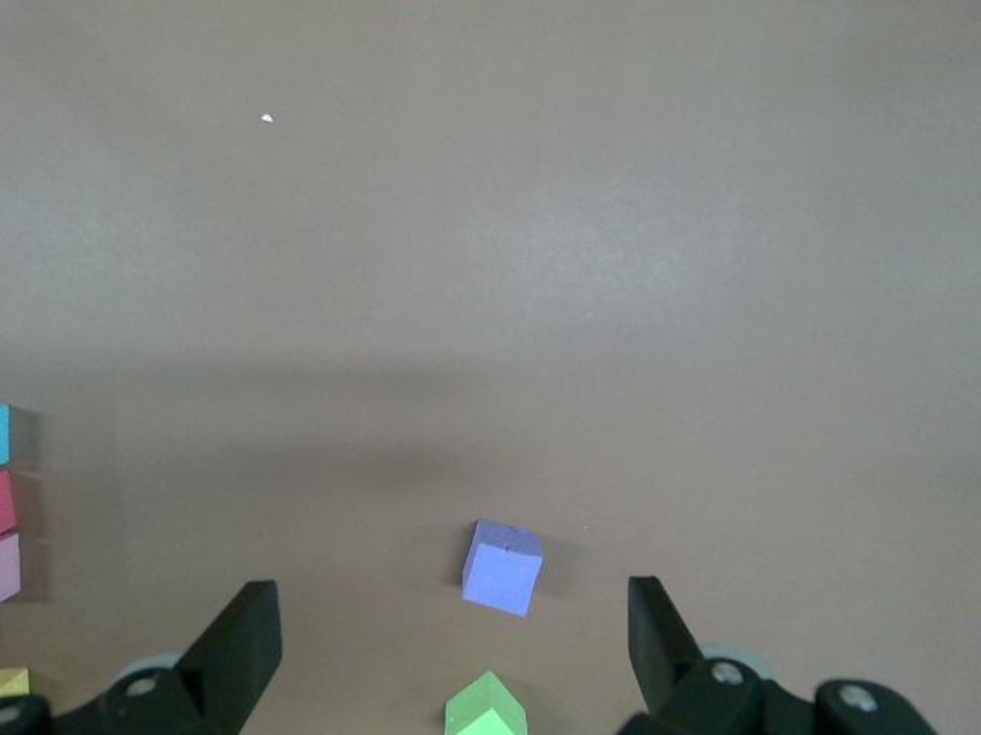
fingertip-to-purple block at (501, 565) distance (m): 0.401
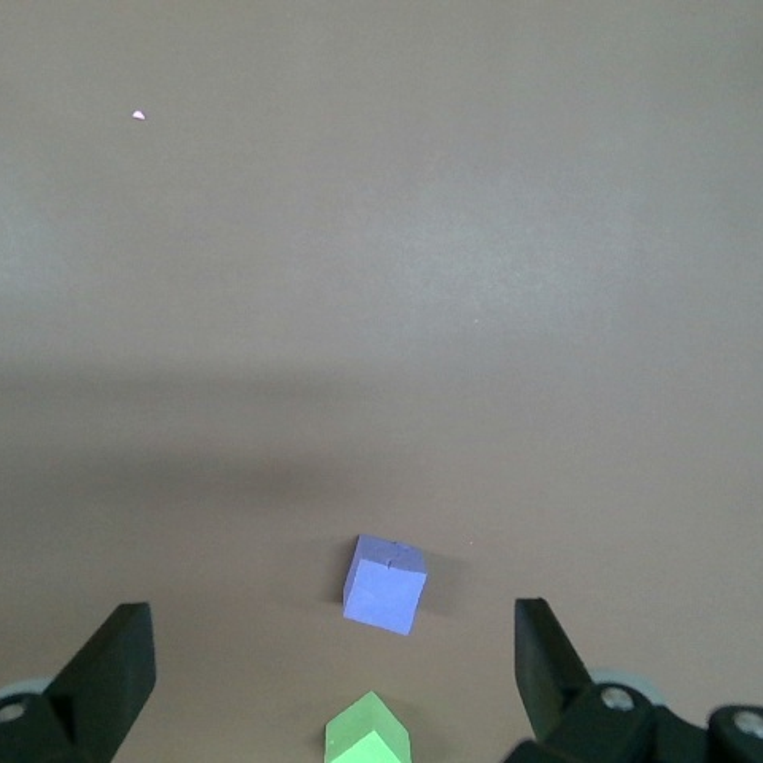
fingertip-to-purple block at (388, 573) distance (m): 0.394
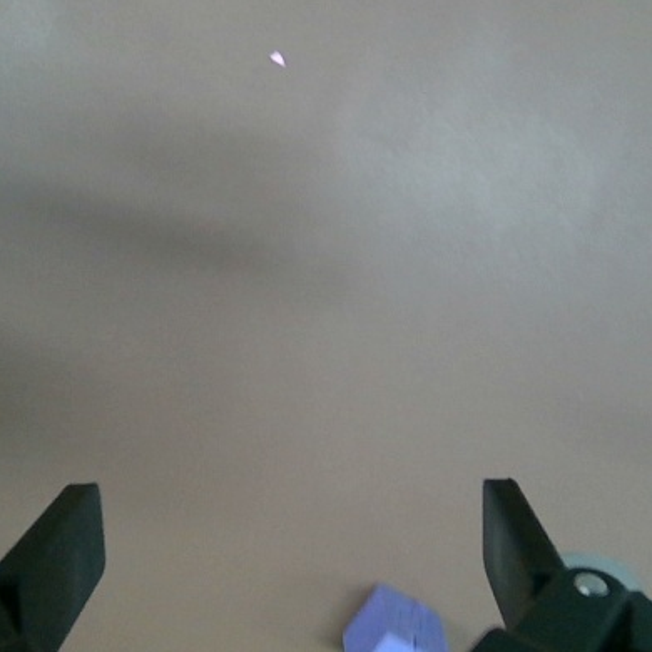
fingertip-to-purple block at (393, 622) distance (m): 0.422
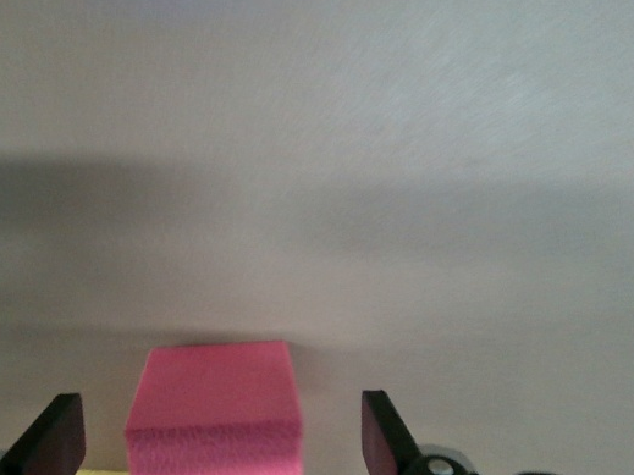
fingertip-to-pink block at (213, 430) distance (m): 0.013
